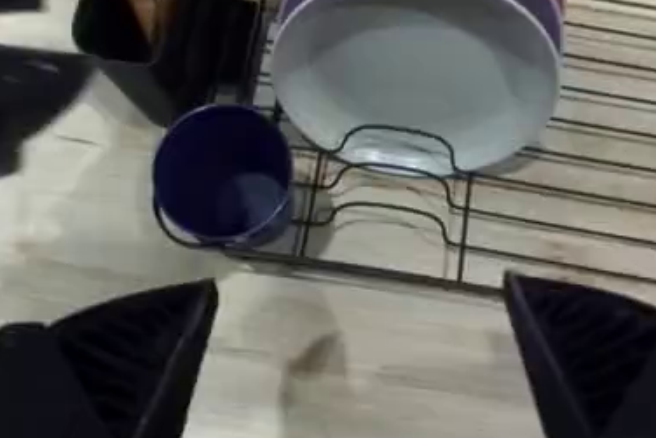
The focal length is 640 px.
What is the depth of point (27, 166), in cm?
46.4
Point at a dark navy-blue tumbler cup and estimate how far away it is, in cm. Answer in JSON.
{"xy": [222, 161], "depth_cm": 41.2}
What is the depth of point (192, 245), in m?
0.437
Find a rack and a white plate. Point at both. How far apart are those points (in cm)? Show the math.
Rack: at (644, 208), depth ≈ 46.8 cm
White plate: at (410, 51), depth ≈ 38.5 cm
Offset in the image plane ≈ 20.1 cm
Depth offset = 46.8 - 38.5 = 8.3 cm
Distance = √(offset in the image plane² + depth offset²) = √(20.1² + 8.3²) = 21.7 cm
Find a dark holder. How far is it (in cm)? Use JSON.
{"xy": [166, 74], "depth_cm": 36.6}
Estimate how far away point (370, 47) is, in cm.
38.8
